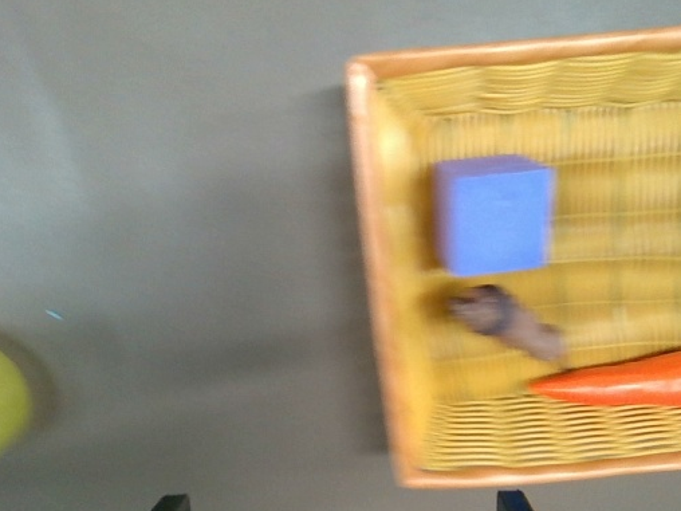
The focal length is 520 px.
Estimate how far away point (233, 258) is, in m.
0.386
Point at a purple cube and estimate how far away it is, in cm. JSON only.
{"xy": [493, 213], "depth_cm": 31.0}
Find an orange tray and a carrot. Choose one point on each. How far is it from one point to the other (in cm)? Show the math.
Orange tray: at (392, 389), depth ≈ 33.9 cm
Carrot: at (633, 381), depth ≈ 38.6 cm
Gap in the image plane ≈ 18.2 cm
Depth gap = 38.6 - 33.9 = 4.7 cm
Total distance = √(gap in the image plane² + depth gap²) = √(18.2² + 4.7²) = 18.8 cm
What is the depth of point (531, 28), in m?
0.344
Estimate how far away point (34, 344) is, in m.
0.405
